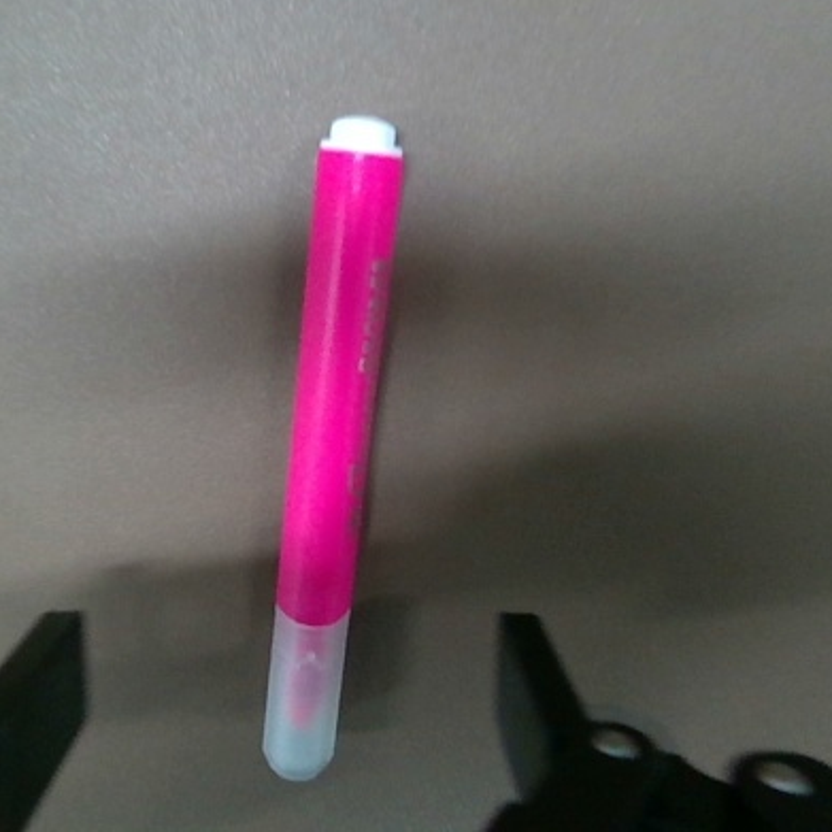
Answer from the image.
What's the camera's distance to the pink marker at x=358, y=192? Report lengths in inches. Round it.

About 6 in.

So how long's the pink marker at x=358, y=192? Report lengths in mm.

134 mm end to end.

